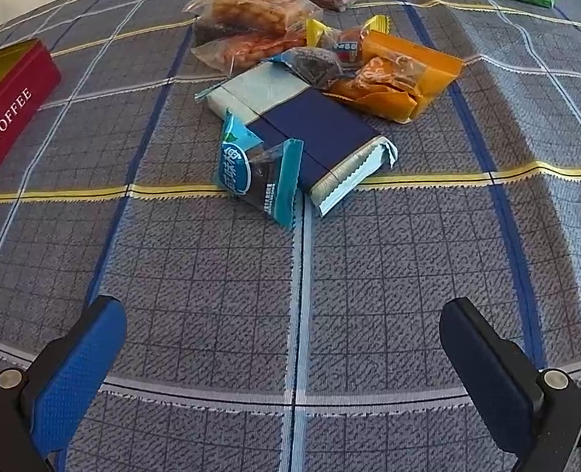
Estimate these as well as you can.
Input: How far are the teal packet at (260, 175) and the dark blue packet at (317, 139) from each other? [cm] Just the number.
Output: 4.3
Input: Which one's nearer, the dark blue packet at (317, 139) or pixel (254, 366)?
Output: pixel (254, 366)
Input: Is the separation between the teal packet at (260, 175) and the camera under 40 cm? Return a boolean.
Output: true
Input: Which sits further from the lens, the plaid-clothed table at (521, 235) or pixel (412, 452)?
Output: plaid-clothed table at (521, 235)
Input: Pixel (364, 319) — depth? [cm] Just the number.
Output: 15.5
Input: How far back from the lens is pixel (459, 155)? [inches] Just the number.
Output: 7.7
